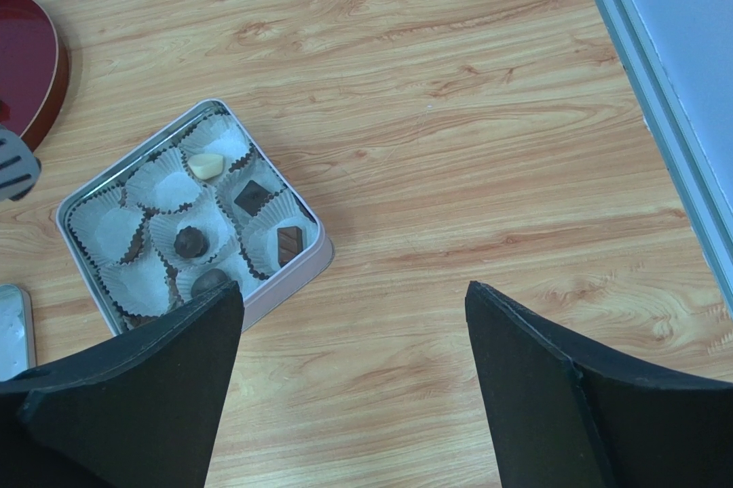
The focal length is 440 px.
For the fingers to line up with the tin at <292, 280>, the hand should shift 50 millimetres left.
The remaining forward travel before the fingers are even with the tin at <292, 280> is 123 millimetres.
